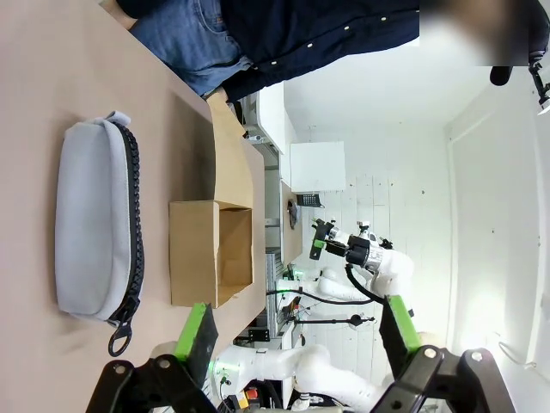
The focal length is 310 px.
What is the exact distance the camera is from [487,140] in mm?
2294

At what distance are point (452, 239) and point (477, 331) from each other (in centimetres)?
112.9

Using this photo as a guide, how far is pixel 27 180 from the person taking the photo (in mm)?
236

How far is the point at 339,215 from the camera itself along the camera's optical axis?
3.380 m

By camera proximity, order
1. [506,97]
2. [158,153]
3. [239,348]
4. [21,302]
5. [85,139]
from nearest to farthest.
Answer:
[21,302] → [85,139] → [158,153] → [239,348] → [506,97]

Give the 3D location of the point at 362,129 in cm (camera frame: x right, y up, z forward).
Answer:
(98.2, 92.2, 334.8)

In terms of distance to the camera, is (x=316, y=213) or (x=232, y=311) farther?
(x=316, y=213)

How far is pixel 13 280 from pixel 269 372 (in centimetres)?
90.2

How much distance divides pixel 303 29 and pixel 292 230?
1.959 m

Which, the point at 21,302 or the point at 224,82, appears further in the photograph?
the point at 224,82

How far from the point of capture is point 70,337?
278 mm

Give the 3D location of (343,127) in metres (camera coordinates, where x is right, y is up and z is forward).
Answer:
(0.769, 0.943, 3.383)

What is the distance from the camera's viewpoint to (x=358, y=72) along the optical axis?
230.3 cm

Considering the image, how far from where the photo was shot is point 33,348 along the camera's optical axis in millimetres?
223

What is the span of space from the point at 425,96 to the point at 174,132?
277.9cm

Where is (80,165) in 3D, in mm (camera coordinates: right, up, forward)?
(-197, 46, 270)

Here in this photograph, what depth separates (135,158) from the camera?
0.297 meters

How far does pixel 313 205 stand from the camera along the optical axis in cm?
274.5

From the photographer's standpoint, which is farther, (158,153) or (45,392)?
(158,153)

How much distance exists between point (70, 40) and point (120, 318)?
1.058 feet

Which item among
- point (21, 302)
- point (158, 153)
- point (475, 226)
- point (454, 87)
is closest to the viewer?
point (21, 302)

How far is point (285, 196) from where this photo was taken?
2185mm

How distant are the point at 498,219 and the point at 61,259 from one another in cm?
287.1
